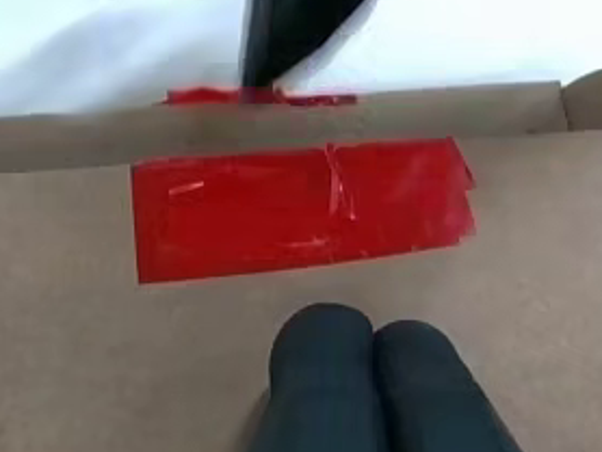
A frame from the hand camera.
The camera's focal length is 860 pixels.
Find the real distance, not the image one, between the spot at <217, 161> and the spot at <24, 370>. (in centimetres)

Around 4.5 centimetres.

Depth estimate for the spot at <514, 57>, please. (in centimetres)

Around 24.6 centimetres.

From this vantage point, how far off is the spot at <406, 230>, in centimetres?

Around 12.3 centimetres.

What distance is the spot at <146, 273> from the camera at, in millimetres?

Around 115 millimetres.

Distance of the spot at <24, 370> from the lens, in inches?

Around 4.1 inches.

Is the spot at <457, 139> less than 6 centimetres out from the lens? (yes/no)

No.

